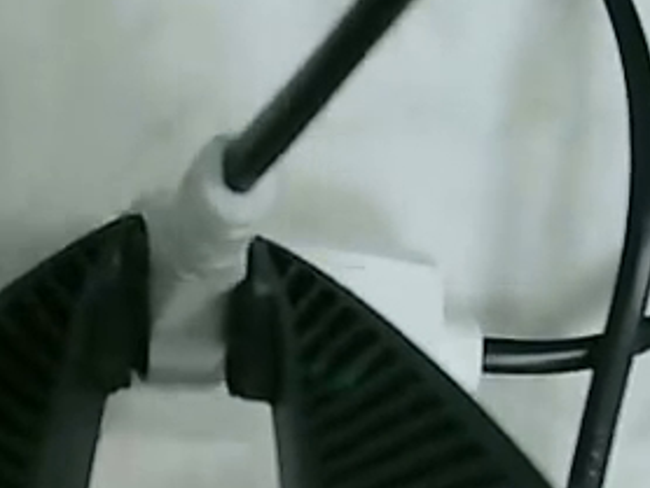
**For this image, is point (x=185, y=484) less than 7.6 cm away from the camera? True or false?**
false

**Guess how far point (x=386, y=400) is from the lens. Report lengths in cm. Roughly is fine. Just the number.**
11

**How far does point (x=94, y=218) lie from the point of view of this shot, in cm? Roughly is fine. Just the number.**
16

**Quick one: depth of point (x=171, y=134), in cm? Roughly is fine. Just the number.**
16

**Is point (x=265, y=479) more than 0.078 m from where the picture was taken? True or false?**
true

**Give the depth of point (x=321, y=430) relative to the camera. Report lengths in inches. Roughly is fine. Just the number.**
4

